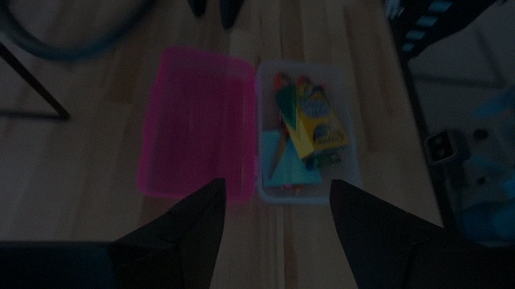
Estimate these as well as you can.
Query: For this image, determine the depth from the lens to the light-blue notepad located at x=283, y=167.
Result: 34.4 centimetres
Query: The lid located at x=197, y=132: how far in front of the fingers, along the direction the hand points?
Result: 26.3 centimetres
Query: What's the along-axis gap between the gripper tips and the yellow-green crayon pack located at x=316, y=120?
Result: 23.3 centimetres
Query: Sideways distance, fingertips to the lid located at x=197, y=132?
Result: left 10.0 centimetres
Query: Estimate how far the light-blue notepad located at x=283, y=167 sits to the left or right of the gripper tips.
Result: right 2.1 centimetres
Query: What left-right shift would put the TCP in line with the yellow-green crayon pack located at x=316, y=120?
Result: right 6.3 centimetres
